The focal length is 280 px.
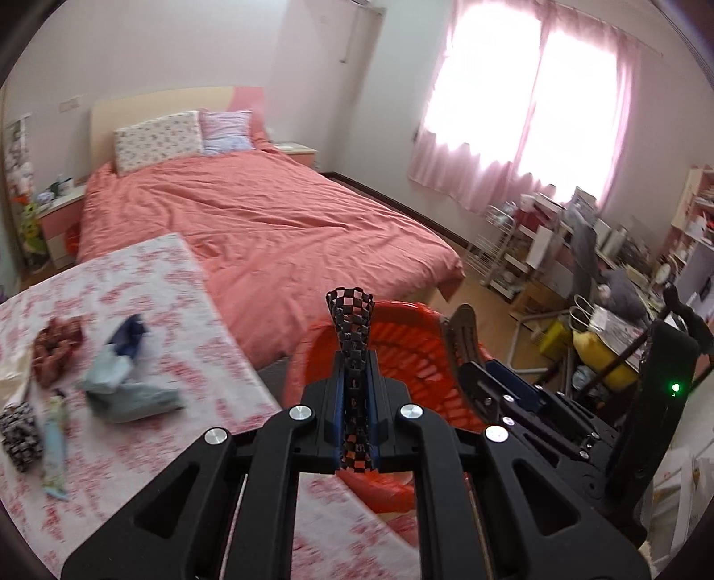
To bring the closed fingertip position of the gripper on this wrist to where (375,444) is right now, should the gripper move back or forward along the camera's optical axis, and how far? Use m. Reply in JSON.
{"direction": "back", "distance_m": 0.060}

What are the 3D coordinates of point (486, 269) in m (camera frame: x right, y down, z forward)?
(1.065, -0.179, 2.070)

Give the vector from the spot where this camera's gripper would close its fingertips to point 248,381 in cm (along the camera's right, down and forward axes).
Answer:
(-10.4, 5.2, 11.2)

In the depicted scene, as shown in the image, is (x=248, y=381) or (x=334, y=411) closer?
(x=334, y=411)

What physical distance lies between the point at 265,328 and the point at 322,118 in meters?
2.73

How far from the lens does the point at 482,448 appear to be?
63 millimetres

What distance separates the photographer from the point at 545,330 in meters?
1.49

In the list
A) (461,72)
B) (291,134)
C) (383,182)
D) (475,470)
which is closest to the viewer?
(475,470)

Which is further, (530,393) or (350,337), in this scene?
(530,393)

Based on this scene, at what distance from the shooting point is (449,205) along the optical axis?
2.37m

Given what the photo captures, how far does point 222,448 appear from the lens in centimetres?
6.0

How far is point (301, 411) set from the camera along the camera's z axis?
78 mm

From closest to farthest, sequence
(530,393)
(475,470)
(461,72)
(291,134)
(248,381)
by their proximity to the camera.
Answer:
1. (475,470)
2. (530,393)
3. (248,381)
4. (461,72)
5. (291,134)

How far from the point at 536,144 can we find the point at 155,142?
2788mm

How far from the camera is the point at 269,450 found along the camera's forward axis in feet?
0.20

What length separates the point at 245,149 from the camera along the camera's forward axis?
1793 mm

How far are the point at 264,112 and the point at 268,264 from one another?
206.2 cm

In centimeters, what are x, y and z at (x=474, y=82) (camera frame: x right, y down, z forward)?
(101.5, -178.5, 168.2)

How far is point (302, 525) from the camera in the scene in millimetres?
151

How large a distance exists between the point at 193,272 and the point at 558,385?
1343 mm

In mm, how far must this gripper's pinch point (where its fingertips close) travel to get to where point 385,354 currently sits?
320

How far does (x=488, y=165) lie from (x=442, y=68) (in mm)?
1034

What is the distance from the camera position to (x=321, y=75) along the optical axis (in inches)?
84.34

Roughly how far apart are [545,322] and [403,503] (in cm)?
181.8

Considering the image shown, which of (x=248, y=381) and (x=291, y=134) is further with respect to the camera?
(x=291, y=134)

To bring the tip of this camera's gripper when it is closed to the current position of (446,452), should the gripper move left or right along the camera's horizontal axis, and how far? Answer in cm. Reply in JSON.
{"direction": "right", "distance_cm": 2.4}

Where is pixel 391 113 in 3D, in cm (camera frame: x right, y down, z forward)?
(36.1, -182.1, 236.9)
